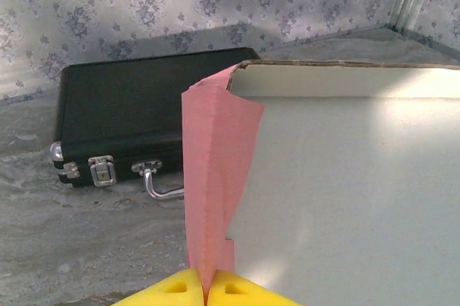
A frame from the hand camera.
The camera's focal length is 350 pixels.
Estimate how far the chrome handle at (146,169) lies from the paper box at (335,169) in the physical scene.
=> About 29.7 cm, straight-line.
Which is at a greater distance from the camera, the silver latch at (102,170) or the paper box?
=> It would be the silver latch.
What would you say the width of the silver latch at (102,170) is?
=> About 2.5 cm across.
What's the distance to the black case from the camera position?
=> It's roughly 42.3 cm from the lens.
Say how far the silver latch at (102,170) is from the black case at (118,109).
=> Approximately 8.2 cm.
